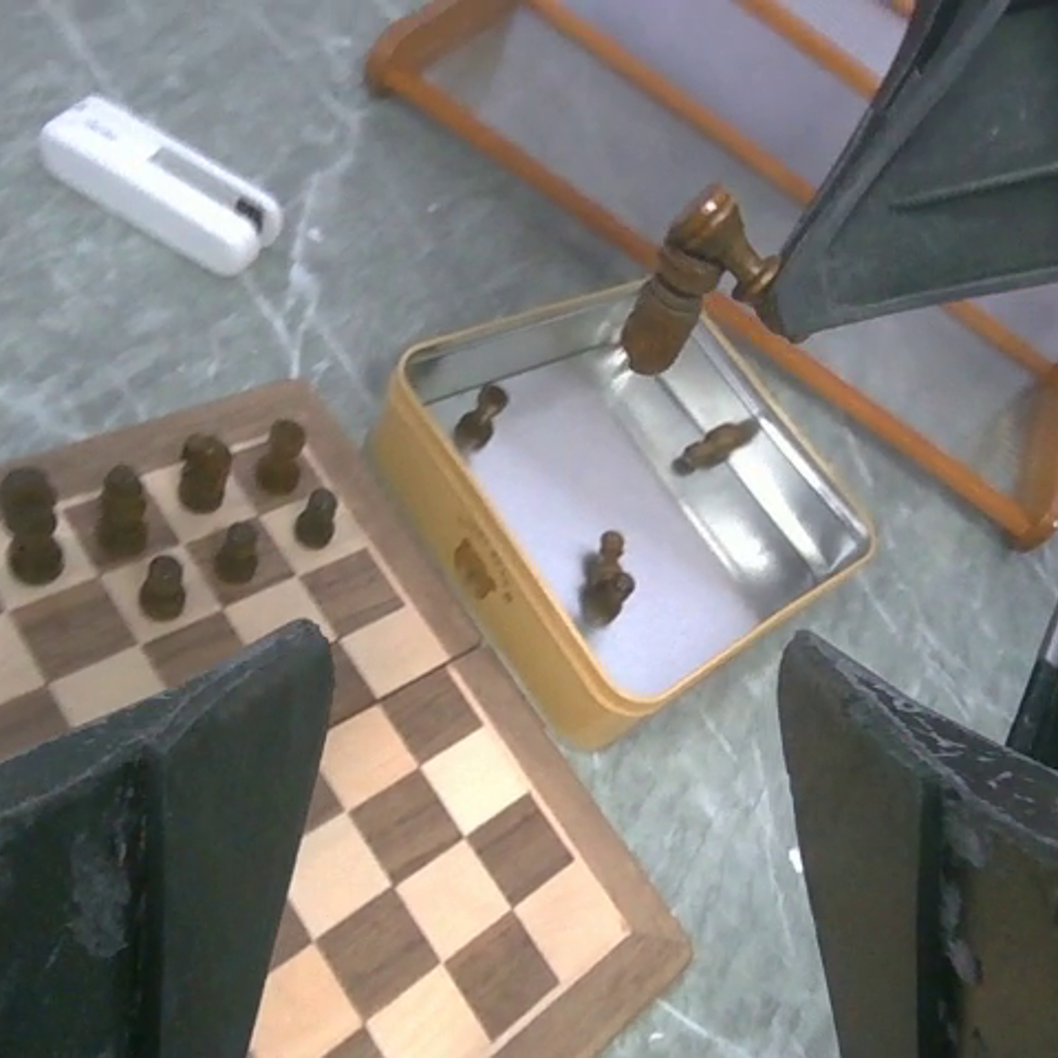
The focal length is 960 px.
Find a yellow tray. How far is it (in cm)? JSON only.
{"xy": [746, 530], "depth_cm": 50.6}
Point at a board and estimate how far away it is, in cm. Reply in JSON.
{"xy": [479, 937], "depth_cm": 32.4}
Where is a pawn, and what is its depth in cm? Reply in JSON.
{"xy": [162, 594], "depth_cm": 32.3}
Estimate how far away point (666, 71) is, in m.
0.687
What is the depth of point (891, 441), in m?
0.578
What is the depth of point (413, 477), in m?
0.409
